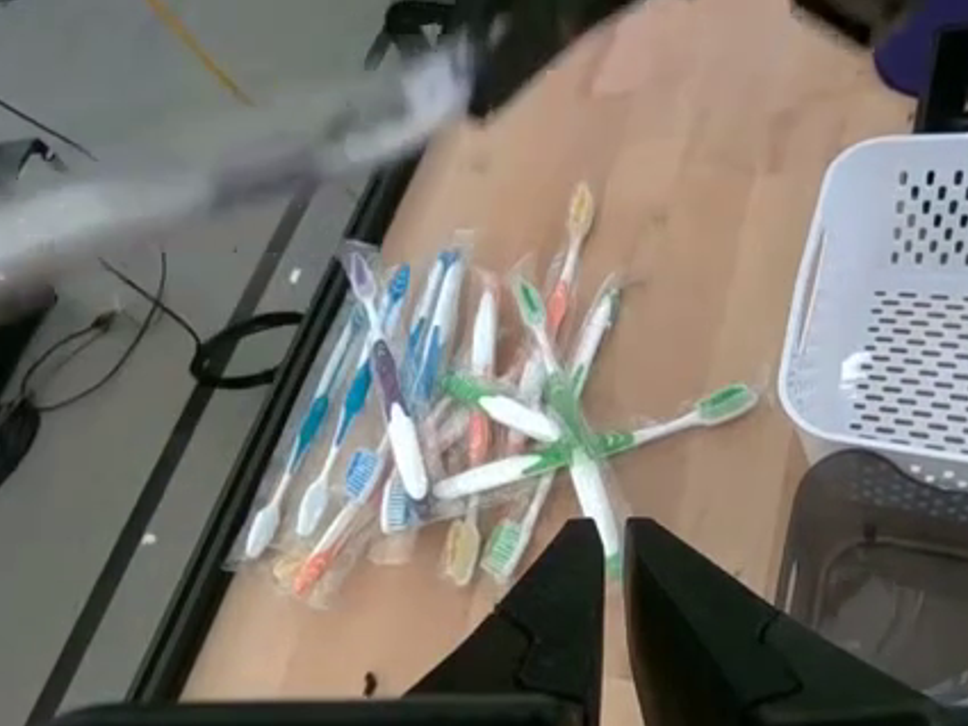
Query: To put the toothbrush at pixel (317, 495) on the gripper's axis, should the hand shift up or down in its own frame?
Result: down
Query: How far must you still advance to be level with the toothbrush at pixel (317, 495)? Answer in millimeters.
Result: about 269 mm
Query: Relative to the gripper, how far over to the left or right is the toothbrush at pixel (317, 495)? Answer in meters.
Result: left by 0.130 m
